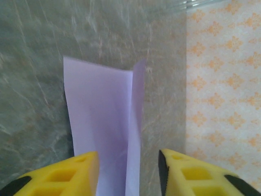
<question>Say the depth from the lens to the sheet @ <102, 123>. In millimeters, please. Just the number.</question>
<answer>156</answer>
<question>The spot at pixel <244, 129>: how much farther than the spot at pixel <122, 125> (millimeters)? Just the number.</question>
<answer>365</answer>
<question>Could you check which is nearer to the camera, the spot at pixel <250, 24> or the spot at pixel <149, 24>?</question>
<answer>spot at pixel <149, 24></answer>
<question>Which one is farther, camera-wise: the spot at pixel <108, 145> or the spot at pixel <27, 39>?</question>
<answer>spot at pixel <108, 145></answer>
